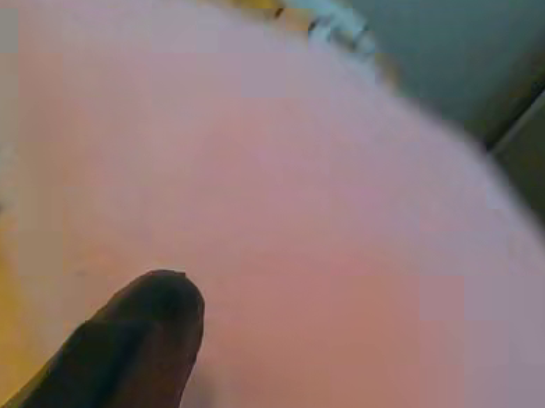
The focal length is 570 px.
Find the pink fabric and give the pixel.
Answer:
(344,339)

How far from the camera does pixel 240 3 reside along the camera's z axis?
568mm

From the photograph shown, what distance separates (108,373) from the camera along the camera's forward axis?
2.70 inches

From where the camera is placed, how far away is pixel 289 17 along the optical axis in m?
0.603

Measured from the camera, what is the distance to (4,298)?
0.709ft

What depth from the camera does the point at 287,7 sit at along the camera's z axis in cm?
62.2
